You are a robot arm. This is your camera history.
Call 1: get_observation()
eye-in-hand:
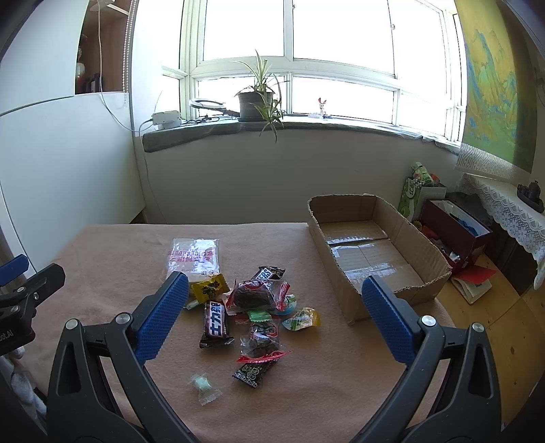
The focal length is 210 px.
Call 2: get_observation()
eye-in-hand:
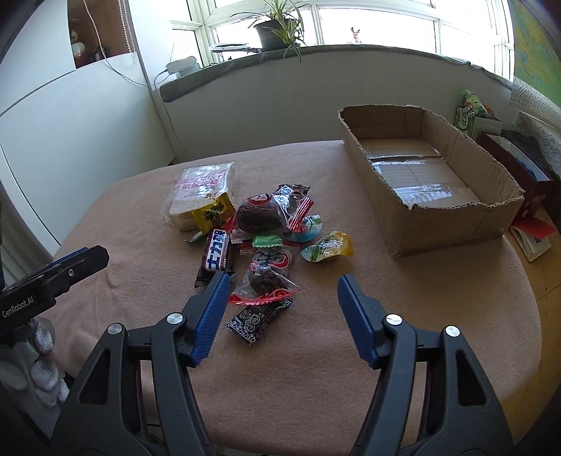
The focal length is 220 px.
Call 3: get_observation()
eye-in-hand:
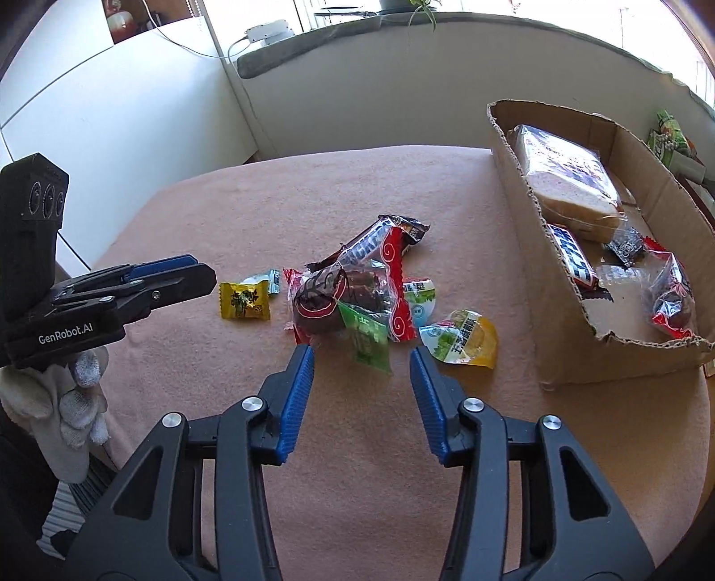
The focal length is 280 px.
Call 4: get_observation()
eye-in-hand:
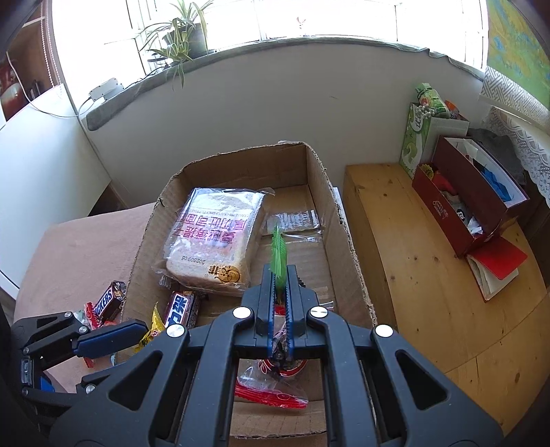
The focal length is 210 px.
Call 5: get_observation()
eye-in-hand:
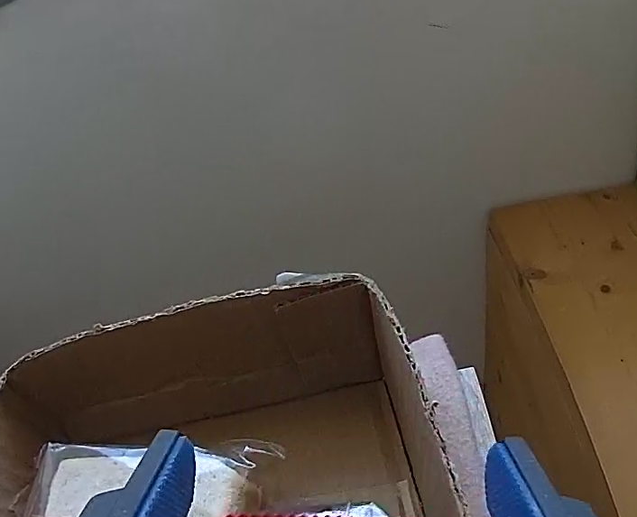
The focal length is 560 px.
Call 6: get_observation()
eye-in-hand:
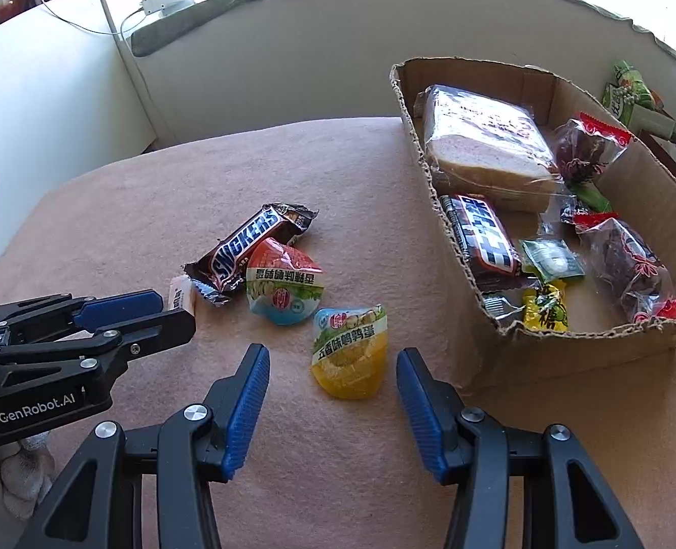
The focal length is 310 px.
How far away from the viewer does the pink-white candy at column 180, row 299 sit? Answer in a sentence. Judging by eye, the pink-white candy at column 180, row 299 is 17.2 cm from the camera.
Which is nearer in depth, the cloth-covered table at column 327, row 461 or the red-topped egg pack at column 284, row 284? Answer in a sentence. Between the red-topped egg pack at column 284, row 284 and the cloth-covered table at column 327, row 461, the nearer to the camera turns out to be the cloth-covered table.
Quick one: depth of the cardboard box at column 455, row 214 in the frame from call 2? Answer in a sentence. From where the picture was taken, the cardboard box at column 455, row 214 in the frame from call 2 is about 12.3 cm away.
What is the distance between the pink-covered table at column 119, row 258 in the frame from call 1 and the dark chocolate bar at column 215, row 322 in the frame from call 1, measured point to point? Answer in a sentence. In the real scene, the pink-covered table at column 119, row 258 in the frame from call 1 and the dark chocolate bar at column 215, row 322 in the frame from call 1 are separated by 26.8 cm, point to point.
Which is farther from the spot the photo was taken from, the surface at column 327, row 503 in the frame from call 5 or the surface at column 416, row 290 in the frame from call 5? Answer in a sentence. Comparing how far the surface at column 327, row 503 in the frame from call 5 and the surface at column 416, row 290 in the frame from call 5 are from the camera, the farther is the surface at column 416, row 290 in the frame from call 5.
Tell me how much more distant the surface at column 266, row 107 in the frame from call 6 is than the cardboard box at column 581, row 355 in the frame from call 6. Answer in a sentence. The extra depth of the surface at column 266, row 107 in the frame from call 6 over the cardboard box at column 581, row 355 in the frame from call 6 is 56.0 cm.
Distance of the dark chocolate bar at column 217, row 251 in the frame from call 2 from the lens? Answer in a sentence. The dark chocolate bar at column 217, row 251 in the frame from call 2 sits 19.8 cm from the camera.
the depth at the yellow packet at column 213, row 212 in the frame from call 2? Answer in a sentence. In camera coordinates, the yellow packet at column 213, row 212 in the frame from call 2 has a depth of 22.2 cm.
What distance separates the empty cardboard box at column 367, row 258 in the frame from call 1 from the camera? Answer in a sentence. The distance from the camera to the empty cardboard box at column 367, row 258 in the frame from call 1 is 33.6 cm.
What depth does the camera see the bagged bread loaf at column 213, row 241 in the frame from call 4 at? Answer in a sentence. The bagged bread loaf at column 213, row 241 in the frame from call 4 lies at roughly 18.1 cm from the camera.
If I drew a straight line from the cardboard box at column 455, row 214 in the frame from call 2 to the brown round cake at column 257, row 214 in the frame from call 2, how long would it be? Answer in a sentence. Between the cardboard box at column 455, row 214 in the frame from call 2 and the brown round cake at column 257, row 214 in the frame from call 2, the distance is 16.5 cm.
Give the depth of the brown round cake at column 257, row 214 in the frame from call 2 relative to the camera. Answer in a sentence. The brown round cake at column 257, row 214 in the frame from call 2 lies at roughly 19.0 cm from the camera.
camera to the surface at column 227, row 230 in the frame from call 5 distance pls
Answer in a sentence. The z-distance from the camera to the surface at column 227, row 230 in the frame from call 5 is 65.5 cm.
